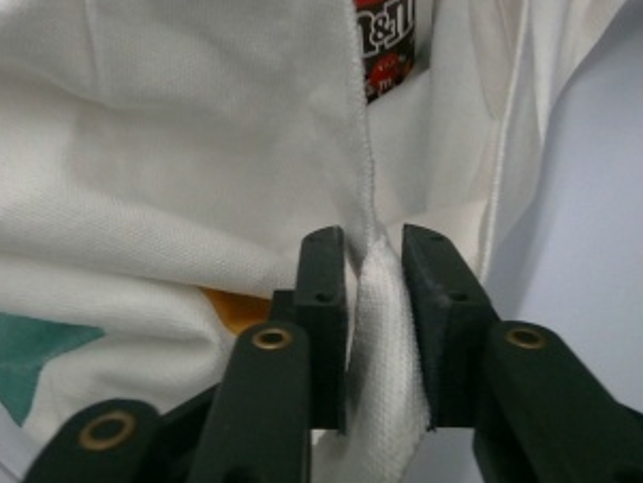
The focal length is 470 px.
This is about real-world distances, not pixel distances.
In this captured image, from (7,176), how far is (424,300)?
0.086 m

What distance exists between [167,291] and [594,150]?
171 mm

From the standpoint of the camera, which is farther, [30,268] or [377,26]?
[377,26]

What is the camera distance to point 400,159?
0.594 feet

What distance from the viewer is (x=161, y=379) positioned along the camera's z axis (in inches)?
4.75

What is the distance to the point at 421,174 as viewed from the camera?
18.0 cm

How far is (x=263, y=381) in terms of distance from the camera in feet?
0.206

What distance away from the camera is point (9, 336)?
160 millimetres

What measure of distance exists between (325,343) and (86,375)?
3.16 inches

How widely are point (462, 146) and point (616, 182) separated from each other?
6.1 cm

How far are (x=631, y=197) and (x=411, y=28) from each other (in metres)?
0.108

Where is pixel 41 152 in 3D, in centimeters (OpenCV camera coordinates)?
(-5.9, -1.9, 9.7)

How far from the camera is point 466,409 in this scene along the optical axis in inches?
3.02

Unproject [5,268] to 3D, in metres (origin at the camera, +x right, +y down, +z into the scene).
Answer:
(-0.069, 0.006, 0.102)

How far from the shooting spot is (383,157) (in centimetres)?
18.2

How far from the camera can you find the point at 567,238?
0.166m

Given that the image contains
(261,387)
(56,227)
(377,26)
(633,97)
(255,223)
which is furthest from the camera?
(633,97)

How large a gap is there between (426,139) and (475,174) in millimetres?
24

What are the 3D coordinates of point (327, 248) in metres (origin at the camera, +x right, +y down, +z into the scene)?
(0.001, 0.002, 0.097)

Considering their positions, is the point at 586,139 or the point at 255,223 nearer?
the point at 255,223

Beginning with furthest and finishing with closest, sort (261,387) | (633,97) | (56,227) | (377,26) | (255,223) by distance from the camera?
(633,97) → (377,26) → (255,223) → (56,227) → (261,387)

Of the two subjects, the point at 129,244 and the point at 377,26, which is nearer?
the point at 129,244

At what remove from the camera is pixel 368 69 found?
0.189 metres
